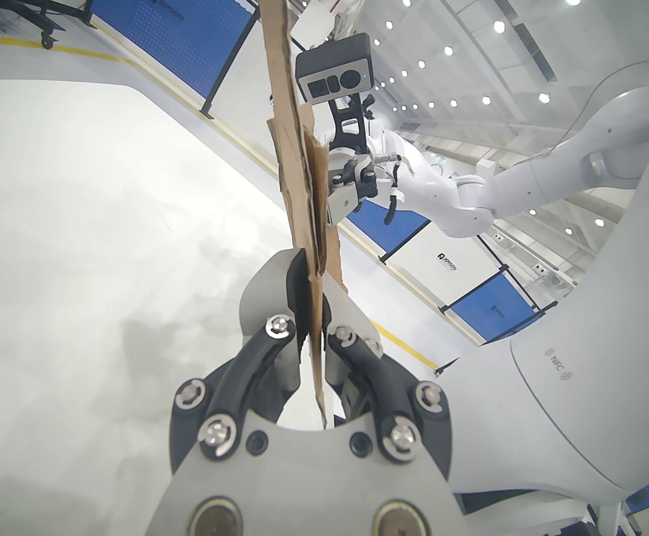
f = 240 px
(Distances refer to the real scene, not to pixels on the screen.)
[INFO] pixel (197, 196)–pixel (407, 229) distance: 3.2 metres.
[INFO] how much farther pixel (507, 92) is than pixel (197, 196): 3.8 metres.
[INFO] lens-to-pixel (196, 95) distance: 2.6 metres.
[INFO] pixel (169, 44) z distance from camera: 2.3 metres.
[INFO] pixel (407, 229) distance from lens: 3.2 metres.
